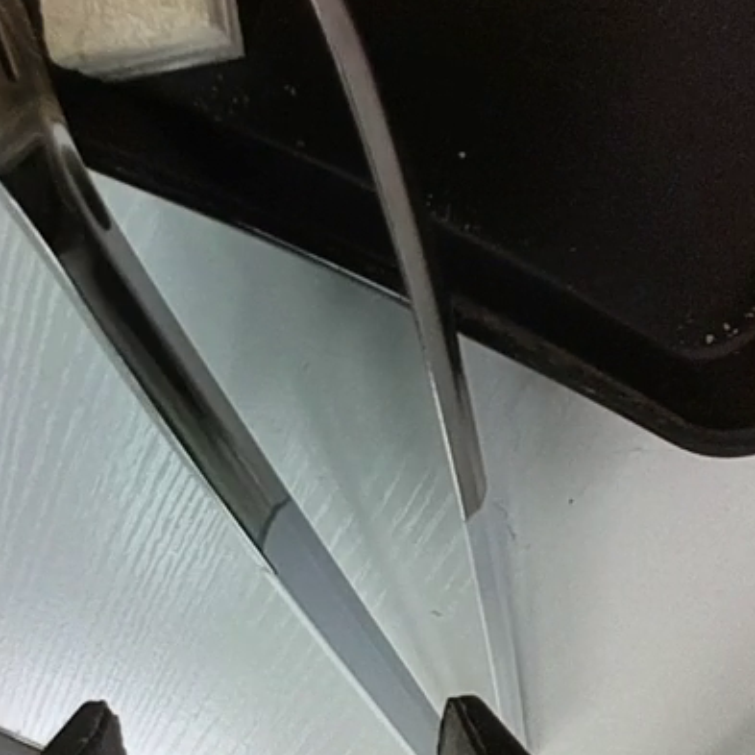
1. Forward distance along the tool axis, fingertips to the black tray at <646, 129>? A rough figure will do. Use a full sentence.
The black tray at <646, 129> lies ahead of the gripper tips, along the gripper axis, by 7 centimetres.
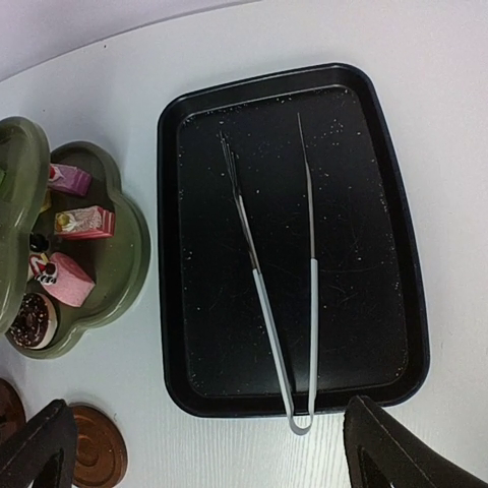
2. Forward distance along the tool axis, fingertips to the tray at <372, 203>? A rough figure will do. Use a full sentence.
The tray at <372, 203> lies ahead of the gripper tips, along the gripper axis, by 23 centimetres.
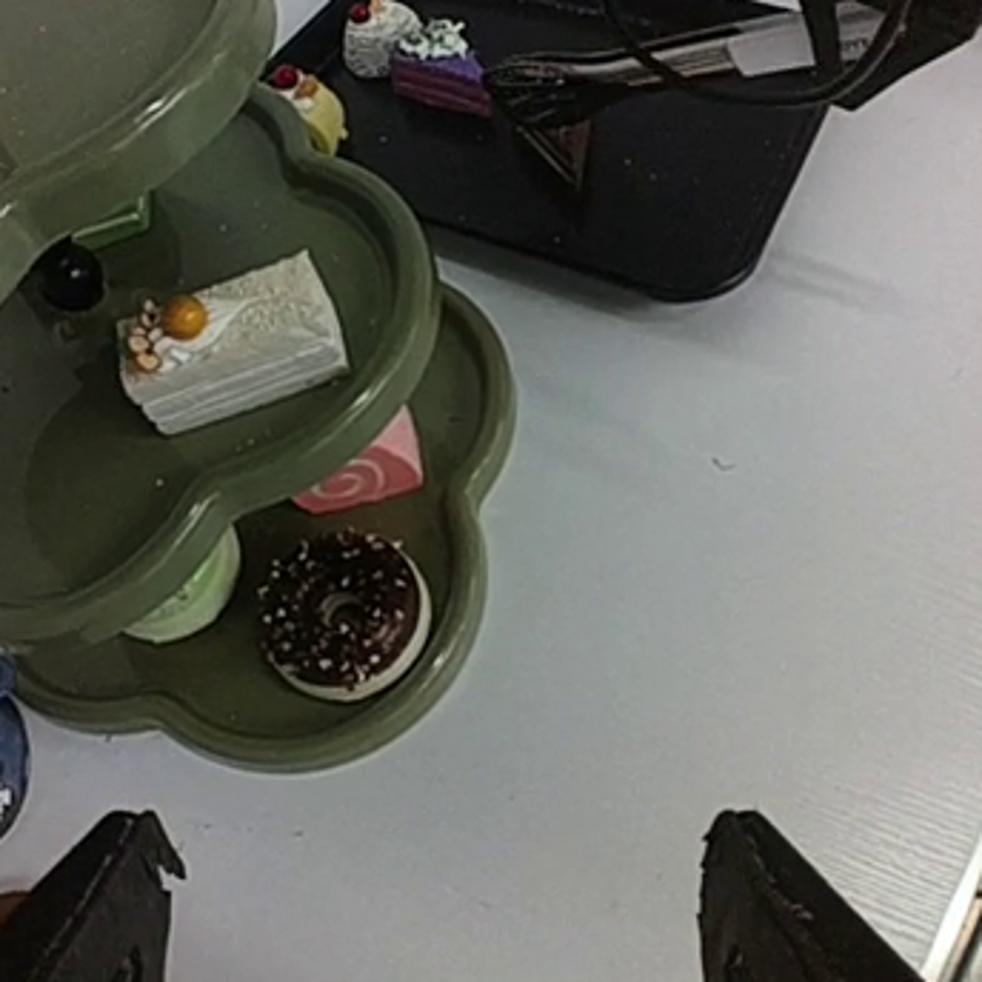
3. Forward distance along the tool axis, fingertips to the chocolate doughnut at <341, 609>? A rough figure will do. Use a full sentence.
The chocolate doughnut at <341, 609> lies ahead of the gripper tips, along the gripper axis, by 24 centimetres.
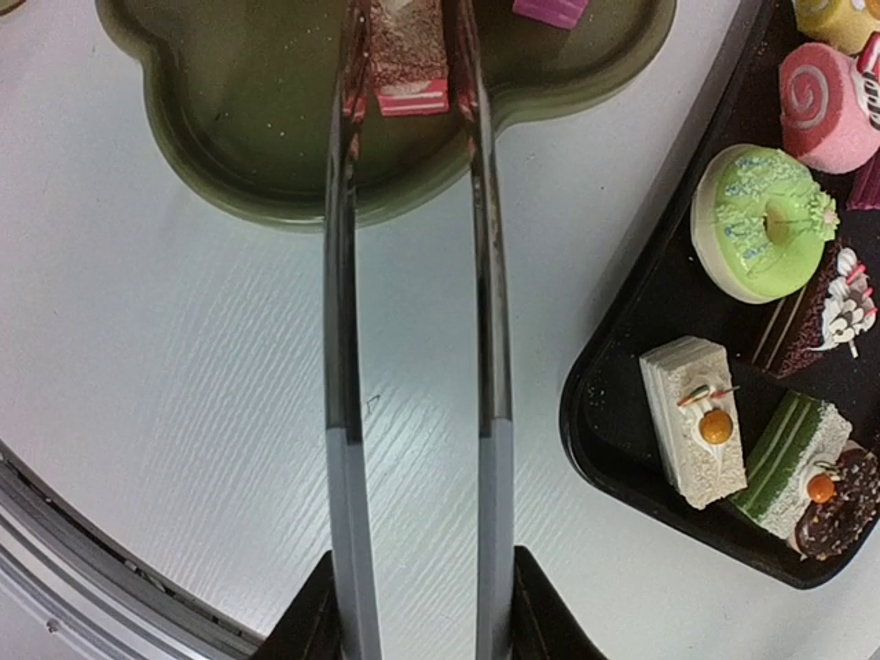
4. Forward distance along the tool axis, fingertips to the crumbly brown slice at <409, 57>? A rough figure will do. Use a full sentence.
The crumbly brown slice at <409, 57> lies ahead of the gripper tips, along the gripper axis, by 10 centimetres.
